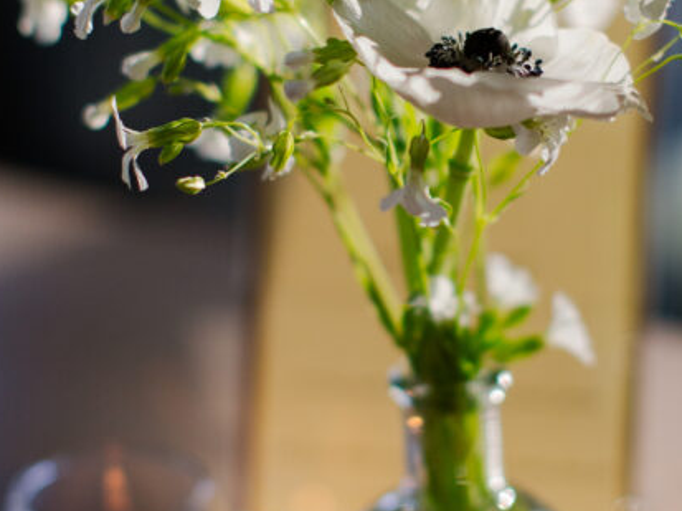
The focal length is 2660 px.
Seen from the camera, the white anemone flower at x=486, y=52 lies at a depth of 0.604 m.
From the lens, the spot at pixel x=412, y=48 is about 0.609 m away.
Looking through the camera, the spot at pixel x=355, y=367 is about 0.855 m away.
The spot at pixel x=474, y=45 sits 0.605 m from the camera.
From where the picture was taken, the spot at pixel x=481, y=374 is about 0.682 m away.
